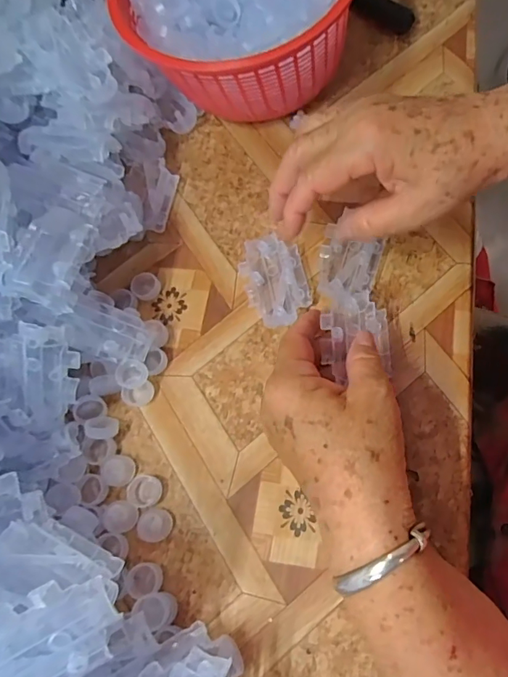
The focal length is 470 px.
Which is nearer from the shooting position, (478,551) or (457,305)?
(457,305)

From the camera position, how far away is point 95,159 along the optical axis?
0.377m

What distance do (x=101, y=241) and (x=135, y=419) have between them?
0.126 m

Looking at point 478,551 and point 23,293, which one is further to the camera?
point 478,551

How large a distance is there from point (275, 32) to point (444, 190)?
20.9 cm

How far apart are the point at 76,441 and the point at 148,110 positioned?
0.862 feet

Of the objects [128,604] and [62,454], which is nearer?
[128,604]

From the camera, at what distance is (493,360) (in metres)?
0.428

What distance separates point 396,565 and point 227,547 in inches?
5.20

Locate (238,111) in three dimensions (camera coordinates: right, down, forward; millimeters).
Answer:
(-4, -180, 400)

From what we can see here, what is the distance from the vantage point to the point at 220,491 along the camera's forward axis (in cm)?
31.1

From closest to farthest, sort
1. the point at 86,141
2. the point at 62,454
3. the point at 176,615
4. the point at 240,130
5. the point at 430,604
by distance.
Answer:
the point at 430,604 → the point at 176,615 → the point at 62,454 → the point at 86,141 → the point at 240,130

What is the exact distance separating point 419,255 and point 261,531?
0.728 feet

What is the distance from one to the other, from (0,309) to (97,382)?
7.1cm

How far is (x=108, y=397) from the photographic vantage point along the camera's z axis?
1.185 ft

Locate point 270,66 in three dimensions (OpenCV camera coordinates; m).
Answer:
(0.019, -0.189, 0.348)

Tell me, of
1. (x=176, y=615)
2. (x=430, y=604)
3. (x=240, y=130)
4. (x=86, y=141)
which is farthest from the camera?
(x=240, y=130)

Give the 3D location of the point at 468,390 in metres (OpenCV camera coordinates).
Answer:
(0.144, 0.036, 0.284)

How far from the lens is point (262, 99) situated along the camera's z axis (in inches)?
14.94

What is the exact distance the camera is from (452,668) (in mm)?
183

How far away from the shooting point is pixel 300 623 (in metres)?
0.268

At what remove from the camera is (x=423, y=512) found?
0.870 ft

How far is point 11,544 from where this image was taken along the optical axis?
26.6 cm
